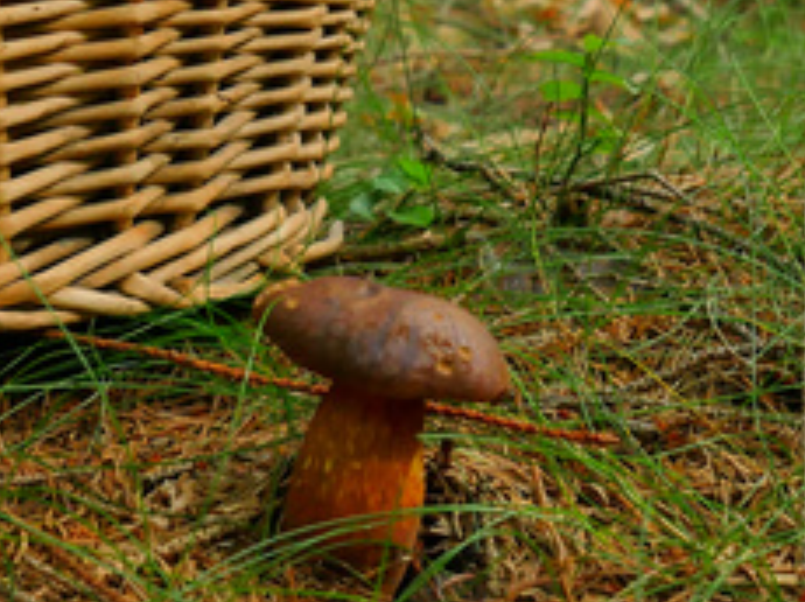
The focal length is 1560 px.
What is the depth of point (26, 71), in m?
0.46
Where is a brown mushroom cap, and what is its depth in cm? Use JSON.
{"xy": [386, 341], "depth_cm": 39.8}
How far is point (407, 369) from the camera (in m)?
0.40
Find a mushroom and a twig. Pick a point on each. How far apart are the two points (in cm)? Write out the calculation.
Mushroom: at (372, 407), depth ≈ 43.3 cm
Twig: at (320, 390), depth ≈ 46.7 cm
Difference across the image ≈ 1.3 cm
Depth difference = 46.7 − 43.3 = 3.4 cm
Straight-line distance = √(difference across the image² + depth difference²) = √(1.3² + 3.4²) = 3.6 cm
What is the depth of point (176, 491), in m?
0.48
